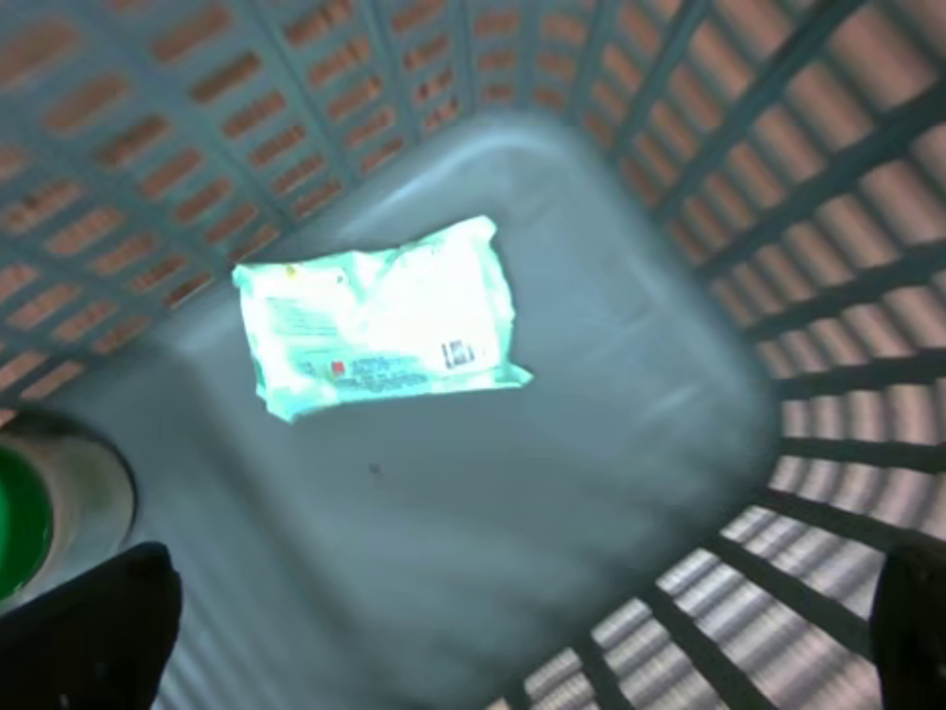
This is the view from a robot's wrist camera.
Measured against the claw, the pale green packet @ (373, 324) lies left.
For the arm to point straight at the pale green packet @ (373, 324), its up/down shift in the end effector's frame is 41 millimeters down.
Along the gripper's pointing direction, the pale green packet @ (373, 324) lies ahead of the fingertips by 194 millimeters.
